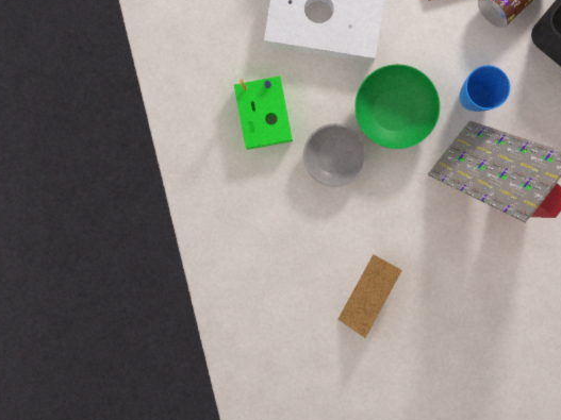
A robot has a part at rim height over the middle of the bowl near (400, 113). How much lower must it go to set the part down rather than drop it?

4 centimeters.

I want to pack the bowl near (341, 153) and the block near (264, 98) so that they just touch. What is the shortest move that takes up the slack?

2 centimeters.

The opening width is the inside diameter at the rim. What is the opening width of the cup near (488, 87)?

7 centimeters.

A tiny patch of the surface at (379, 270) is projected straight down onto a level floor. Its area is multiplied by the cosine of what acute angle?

43 degrees.

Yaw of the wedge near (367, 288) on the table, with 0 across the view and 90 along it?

61 degrees.

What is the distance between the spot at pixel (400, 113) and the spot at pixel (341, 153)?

12 centimeters.

